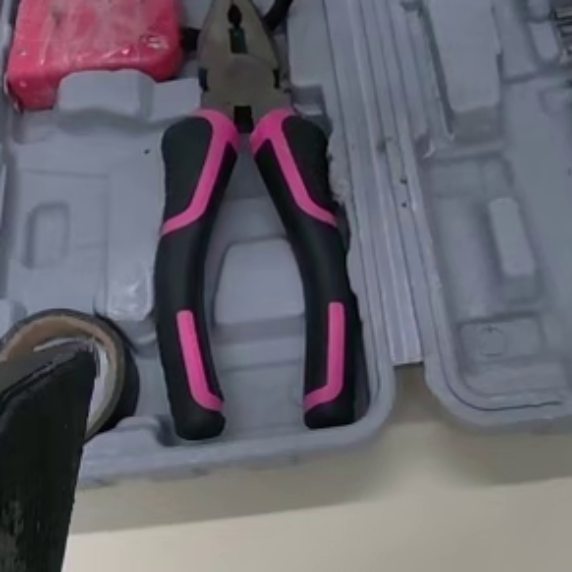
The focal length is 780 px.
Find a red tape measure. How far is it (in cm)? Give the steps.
Position in the image: (89, 16)
Edge pixels: (11, 41), (179, 0)
Apparent span = sqrt((179 - 11)^2 + (41 - 0)^2) = 173 px
Actual span: about 5.8 cm
Depth = focal length * actual span / apparent span = 780 * 5.8 / 173 = 26.2 cm
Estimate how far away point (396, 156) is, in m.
0.222
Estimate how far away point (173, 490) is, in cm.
21.2
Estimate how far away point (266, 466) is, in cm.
20.1
